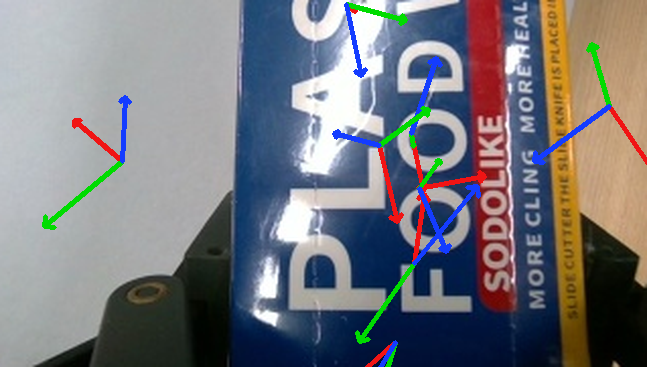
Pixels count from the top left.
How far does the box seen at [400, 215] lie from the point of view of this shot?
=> 7.3 cm
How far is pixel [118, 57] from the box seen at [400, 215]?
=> 16.7 cm
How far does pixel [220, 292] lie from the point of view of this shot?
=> 8.0 cm
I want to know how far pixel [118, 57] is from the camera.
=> 19.4 cm
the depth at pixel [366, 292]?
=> 7.1 cm
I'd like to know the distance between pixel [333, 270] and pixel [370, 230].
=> 0.9 cm
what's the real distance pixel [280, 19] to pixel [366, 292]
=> 5.2 cm
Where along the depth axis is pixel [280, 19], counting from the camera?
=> 8.3 cm
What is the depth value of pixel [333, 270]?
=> 7.3 cm
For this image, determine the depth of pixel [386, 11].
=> 8.1 cm
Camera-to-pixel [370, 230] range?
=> 7.3 cm
